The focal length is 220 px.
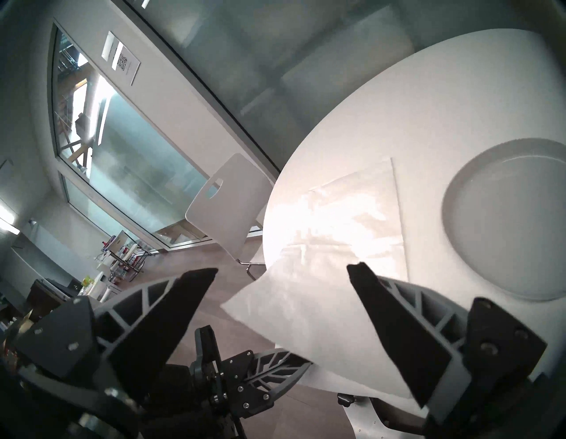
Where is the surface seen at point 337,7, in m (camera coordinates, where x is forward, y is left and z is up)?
(0.643, -0.204, 0.741)

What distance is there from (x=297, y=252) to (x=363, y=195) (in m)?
0.136

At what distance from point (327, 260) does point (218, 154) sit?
121.4 centimetres

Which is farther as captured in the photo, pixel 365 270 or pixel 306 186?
pixel 306 186

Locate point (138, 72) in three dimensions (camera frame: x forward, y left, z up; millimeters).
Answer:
(1024, 783, 782)

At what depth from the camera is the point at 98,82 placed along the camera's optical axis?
134.6cm

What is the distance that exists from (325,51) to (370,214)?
81.5 centimetres

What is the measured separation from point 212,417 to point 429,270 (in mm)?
234

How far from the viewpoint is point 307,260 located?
311 mm

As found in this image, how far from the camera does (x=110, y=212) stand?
3.298 m

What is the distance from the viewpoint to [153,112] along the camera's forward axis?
1236 mm

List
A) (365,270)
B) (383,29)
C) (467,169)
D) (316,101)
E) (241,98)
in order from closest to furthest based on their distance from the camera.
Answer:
(365,270)
(467,169)
(383,29)
(316,101)
(241,98)

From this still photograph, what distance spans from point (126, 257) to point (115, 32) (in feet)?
15.130

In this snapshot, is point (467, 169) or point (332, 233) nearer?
point (467, 169)

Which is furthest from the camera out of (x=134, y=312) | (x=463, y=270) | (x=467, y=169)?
(x=467, y=169)

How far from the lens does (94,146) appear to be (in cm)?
207.9

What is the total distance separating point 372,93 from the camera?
22.82 inches

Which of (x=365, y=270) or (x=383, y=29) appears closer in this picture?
(x=365, y=270)

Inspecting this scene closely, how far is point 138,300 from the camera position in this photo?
0.070 meters

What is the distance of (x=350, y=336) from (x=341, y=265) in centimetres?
8.7

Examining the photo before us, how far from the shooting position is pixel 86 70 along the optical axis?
4.193 ft

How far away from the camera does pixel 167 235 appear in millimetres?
3404

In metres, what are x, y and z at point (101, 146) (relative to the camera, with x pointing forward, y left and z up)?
(2.041, 1.933, 0.727)
